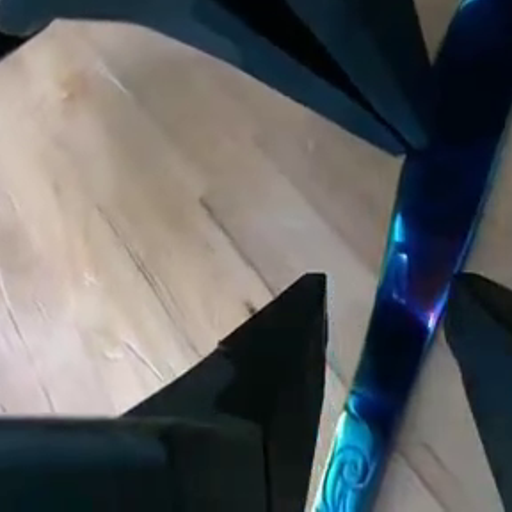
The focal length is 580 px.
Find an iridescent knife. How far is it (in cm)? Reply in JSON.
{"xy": [495, 25], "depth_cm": 10.6}
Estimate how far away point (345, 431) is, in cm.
10.2
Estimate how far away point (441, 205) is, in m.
0.103
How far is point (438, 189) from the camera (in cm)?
10.4
